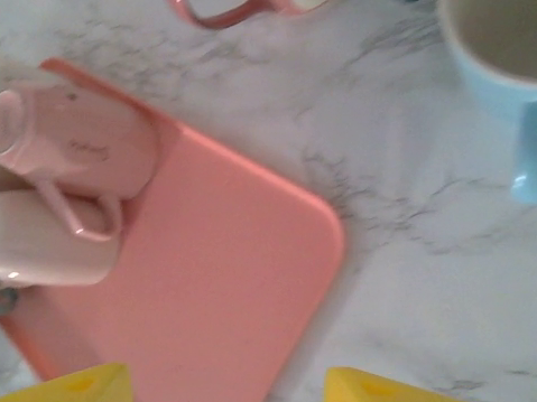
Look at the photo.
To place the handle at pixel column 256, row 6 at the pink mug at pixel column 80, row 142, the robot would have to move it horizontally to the left in the image.
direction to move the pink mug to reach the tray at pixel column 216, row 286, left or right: right
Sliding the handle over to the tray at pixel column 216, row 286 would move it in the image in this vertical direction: down.
